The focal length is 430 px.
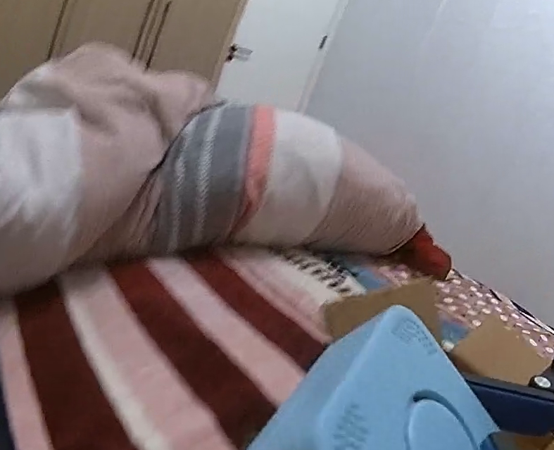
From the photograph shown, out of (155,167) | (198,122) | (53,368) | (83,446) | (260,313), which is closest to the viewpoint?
(83,446)

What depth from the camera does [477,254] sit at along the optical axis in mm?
2102

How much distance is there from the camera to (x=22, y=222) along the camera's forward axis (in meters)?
0.452

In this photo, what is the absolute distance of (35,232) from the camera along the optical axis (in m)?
0.470

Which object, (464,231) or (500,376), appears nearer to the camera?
(500,376)

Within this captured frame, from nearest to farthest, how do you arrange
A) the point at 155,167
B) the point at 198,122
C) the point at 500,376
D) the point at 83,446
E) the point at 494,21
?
1. the point at 83,446
2. the point at 500,376
3. the point at 155,167
4. the point at 198,122
5. the point at 494,21

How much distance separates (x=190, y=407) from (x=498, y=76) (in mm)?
2289

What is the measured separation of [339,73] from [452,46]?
2.951ft

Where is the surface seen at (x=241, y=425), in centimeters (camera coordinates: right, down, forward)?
(-3.9, 18.5, 37.8)

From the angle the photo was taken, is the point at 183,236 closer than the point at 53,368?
No

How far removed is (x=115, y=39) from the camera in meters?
1.801

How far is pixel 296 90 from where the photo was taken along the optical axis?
315.7 centimetres

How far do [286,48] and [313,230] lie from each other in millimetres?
2469

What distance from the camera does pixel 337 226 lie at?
0.831 meters

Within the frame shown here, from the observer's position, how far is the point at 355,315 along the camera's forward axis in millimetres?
300

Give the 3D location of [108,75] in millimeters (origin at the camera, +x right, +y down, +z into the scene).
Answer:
(-280, -251, 636)

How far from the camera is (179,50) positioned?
201.6cm

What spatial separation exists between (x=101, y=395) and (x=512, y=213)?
2.093 metres

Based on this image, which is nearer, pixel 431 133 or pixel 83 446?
pixel 83 446

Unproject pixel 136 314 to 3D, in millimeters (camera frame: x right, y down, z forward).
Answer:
(-186, 105, 534)

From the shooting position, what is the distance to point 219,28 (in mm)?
2084

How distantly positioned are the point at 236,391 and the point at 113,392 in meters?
0.130

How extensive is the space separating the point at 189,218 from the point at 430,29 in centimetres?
232.3
